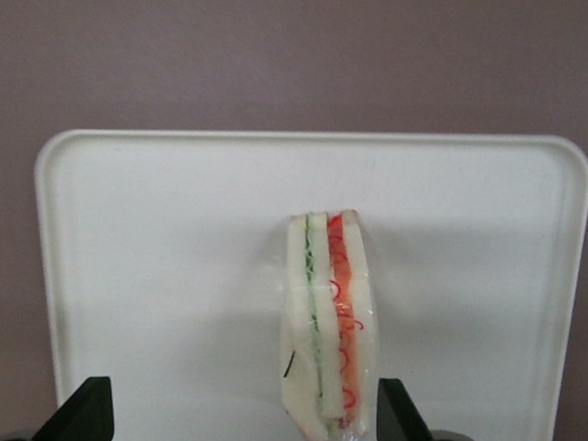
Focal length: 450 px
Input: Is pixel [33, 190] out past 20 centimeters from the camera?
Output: yes
